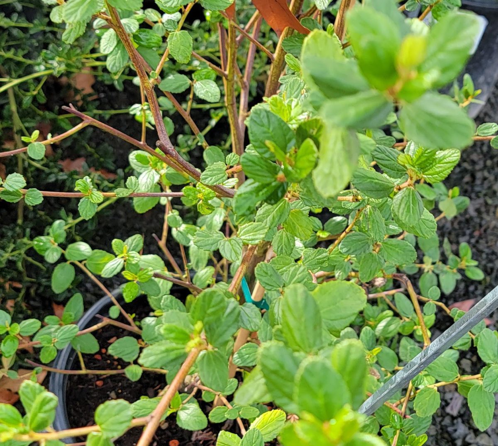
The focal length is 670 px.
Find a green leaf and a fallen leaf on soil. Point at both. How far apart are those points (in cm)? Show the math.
Green leaf: at (374, 45), depth: about 30.2 cm
Fallen leaf on soil: at (80, 166), depth: about 80.0 cm
Difference across the image: about 25.9 cm
Depth difference = 80.0 - 30.2 = 49.8 cm
Distance = sqrt(difference across the image^2 + depth difference^2) = sqrt(25.9^2 + 49.8^2) = 56.1 cm
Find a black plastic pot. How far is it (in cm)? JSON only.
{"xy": [69, 360], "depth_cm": 63.3}
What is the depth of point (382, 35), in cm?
30.3
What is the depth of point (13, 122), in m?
0.715
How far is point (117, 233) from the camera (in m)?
0.797
